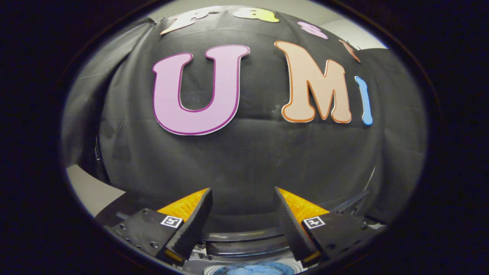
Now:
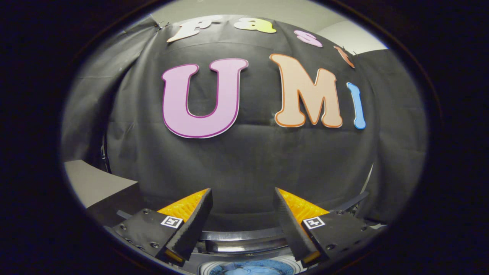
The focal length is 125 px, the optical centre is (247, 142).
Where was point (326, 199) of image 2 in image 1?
[329, 199]
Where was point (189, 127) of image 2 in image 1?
[183, 122]
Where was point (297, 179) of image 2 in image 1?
[302, 178]
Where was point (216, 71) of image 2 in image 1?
[212, 59]
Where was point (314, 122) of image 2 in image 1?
[324, 117]
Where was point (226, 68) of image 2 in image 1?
[224, 55]
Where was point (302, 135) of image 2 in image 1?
[311, 131]
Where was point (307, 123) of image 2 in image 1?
[317, 117]
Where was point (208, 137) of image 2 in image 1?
[205, 133]
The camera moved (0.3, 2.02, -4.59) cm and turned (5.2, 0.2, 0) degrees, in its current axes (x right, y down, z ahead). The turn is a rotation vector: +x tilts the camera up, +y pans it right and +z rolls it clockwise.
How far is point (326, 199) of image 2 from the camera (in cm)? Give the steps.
Same point in image 1: (329, 199)
Lens distortion: too large to triangulate
Depth ~ 42.7 cm
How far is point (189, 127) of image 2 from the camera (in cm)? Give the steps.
Same point in image 1: (183, 122)
Lens distortion: too large to triangulate
Depth ~ 35.2 cm
